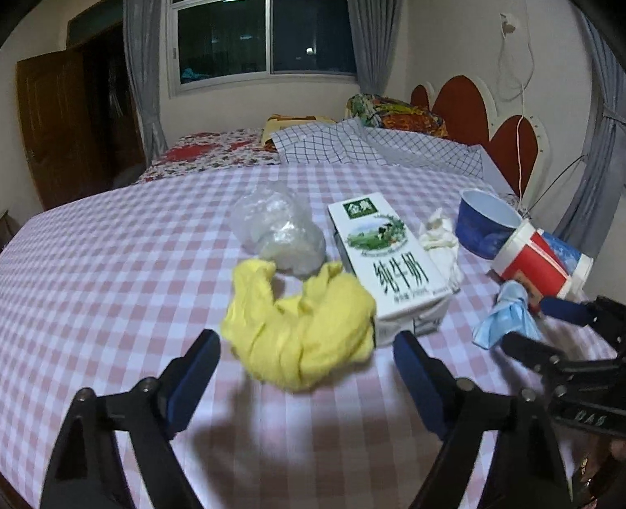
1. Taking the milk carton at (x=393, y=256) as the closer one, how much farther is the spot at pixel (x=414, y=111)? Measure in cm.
121.0 centimetres
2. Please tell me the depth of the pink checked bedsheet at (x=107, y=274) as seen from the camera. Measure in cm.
19.5 centimetres
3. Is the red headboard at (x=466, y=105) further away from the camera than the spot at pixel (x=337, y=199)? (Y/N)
Y
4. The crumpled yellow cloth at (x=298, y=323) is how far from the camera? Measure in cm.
12.1 centimetres
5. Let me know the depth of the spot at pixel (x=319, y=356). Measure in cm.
11.0 centimetres
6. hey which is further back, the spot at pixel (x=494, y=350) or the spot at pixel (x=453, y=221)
The spot at pixel (x=453, y=221)
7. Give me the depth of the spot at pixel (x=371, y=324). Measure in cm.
13.5 centimetres
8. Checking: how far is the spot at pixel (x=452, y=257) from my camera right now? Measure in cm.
19.0 centimetres
